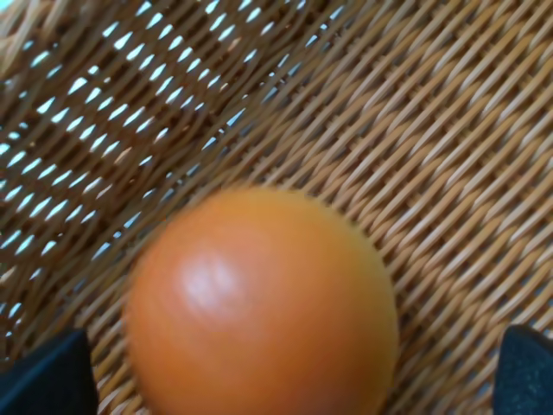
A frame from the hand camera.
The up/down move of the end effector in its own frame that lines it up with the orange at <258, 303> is 1.1cm up.
